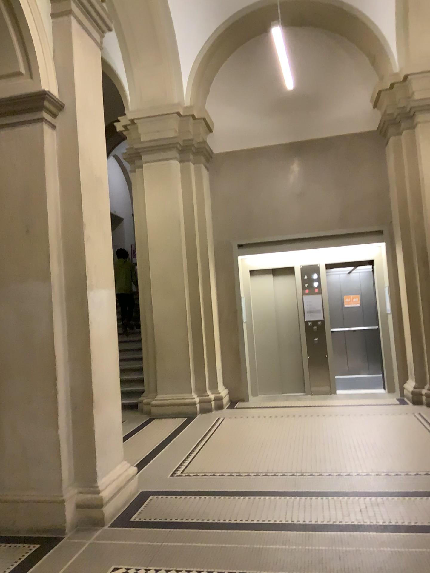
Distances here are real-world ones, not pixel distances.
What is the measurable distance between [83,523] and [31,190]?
2.50m

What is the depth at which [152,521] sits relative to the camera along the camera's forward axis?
3.41m

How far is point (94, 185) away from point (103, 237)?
16.4 inches

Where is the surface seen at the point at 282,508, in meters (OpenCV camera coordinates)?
(0.50, 1.68, 3.50)

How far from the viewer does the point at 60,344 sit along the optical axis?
11.5 feet

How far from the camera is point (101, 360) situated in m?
3.81

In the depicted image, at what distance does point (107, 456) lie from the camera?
12.7ft

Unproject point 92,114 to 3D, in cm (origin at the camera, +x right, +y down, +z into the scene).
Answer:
(-101, -137, 393)

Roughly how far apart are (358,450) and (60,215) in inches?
137

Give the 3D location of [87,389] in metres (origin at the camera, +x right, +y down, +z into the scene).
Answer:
(-0.97, 0.83, 3.62)

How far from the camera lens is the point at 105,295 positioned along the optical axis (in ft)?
12.6

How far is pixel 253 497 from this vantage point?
3.76 m

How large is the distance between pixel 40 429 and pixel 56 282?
1.09m

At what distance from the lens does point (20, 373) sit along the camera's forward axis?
3543 millimetres

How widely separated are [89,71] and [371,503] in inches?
159

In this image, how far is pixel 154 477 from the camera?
4398mm

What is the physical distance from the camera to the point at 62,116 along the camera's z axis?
372cm

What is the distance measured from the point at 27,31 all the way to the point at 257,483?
403 cm
